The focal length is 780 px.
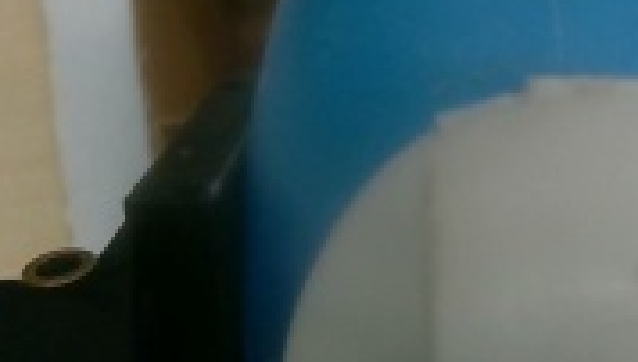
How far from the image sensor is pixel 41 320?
0.229ft

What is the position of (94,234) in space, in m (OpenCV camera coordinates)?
(-0.129, 0.030, 0.483)

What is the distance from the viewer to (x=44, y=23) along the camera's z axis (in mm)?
494

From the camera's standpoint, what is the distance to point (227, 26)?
43.9 cm

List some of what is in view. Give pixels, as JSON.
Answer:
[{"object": "bottle", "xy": [532, 55]}]

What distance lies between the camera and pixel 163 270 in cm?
7.9

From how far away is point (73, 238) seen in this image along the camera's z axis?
0.488 m

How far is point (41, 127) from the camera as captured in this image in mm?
502

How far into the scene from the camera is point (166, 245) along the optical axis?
0.078 meters

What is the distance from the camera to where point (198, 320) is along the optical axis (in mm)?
80
